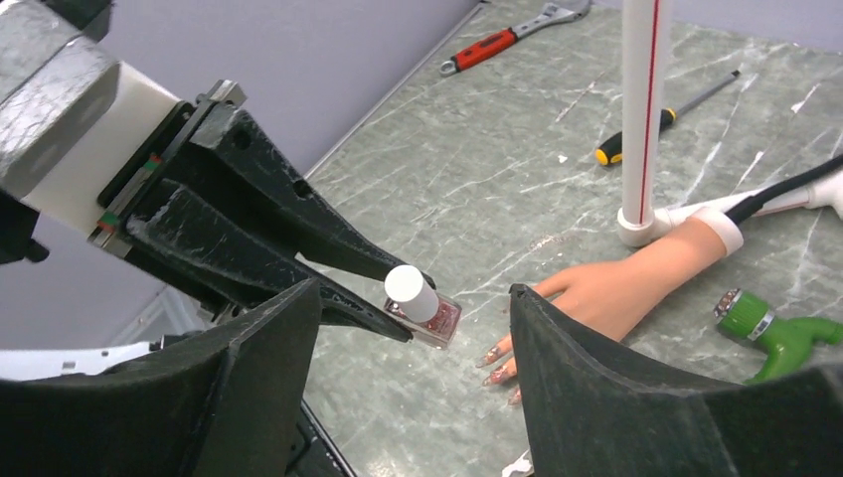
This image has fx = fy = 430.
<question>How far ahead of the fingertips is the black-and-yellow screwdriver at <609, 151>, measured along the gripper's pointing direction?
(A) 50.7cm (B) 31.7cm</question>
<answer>(B) 31.7cm</answer>
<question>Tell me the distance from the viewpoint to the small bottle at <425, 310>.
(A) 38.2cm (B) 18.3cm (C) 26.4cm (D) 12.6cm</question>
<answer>(B) 18.3cm</answer>
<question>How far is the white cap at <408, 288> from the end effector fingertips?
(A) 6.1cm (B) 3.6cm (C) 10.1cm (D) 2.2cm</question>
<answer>(D) 2.2cm</answer>
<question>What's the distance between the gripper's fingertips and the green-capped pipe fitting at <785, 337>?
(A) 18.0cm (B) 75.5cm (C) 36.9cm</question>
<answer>(C) 36.9cm</answer>
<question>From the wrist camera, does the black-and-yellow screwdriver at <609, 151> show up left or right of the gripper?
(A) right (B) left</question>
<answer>(A) right</answer>
